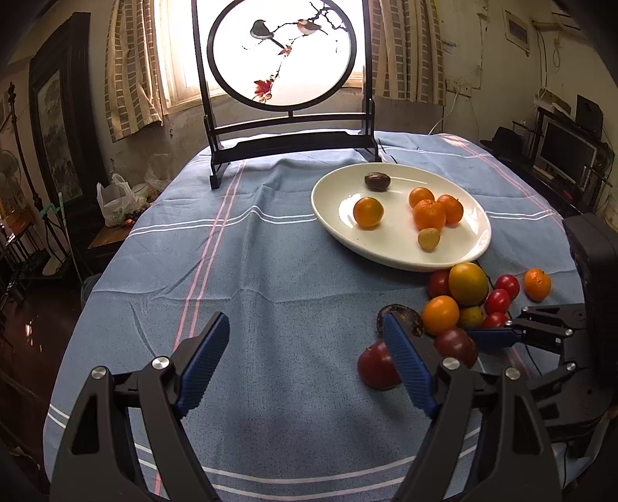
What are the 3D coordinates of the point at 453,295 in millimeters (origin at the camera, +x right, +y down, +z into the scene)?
(133, 38, 182)

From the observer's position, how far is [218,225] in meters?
0.328

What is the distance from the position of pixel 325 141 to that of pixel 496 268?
0.413 m

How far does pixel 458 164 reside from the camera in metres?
0.484

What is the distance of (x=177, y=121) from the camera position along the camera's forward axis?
977 millimetres

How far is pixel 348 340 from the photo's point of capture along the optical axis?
0.625 feet

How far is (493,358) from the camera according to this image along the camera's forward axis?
152mm

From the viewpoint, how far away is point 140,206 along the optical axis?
0.951m

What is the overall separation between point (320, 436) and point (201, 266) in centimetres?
22.4

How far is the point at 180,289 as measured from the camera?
0.242 metres

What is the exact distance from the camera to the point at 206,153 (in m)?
0.603

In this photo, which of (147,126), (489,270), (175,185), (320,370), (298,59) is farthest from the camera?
(147,126)

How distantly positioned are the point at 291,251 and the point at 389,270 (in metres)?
0.115

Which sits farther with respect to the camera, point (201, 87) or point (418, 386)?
point (201, 87)

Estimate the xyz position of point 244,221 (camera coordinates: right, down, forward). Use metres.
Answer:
(-0.083, -0.043, 0.311)

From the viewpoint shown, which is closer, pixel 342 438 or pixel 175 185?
pixel 342 438

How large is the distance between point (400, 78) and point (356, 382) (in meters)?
1.103

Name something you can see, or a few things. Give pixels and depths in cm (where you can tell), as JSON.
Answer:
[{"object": "round bird screen", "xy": [282, 54], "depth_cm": 34.1}, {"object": "plate", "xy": [456, 259]}, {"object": "monitor", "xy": [564, 153]}]
